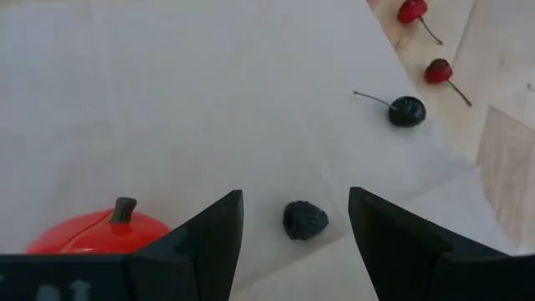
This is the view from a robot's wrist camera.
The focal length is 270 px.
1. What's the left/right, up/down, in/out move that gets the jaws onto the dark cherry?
0.09m right; 0.02m up; 0.10m forward
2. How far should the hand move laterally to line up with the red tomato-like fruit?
0.08m left
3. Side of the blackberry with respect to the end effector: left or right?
right
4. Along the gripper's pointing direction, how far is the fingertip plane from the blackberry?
0.04m
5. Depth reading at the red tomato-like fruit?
0.11m
